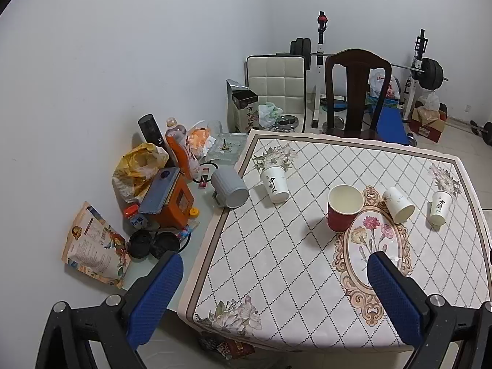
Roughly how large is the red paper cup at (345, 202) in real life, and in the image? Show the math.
Real size ≈ 11.5 cm
Opposite edges: (344, 231), (347, 184)
Size in the image = sqrt((347 - 344)^2 + (231 - 184)^2) = 47 px
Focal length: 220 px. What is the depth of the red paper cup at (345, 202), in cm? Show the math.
Distance = focal length * real size / size in the image = 220 * 11.5 / 47 = 53.8 cm
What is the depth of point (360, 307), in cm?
42.0
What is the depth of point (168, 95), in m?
0.697
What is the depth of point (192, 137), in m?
0.777
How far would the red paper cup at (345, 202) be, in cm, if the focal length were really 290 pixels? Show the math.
Distance = focal length * real size / size in the image = 290 * 11.5 / 47 = 71.0 cm
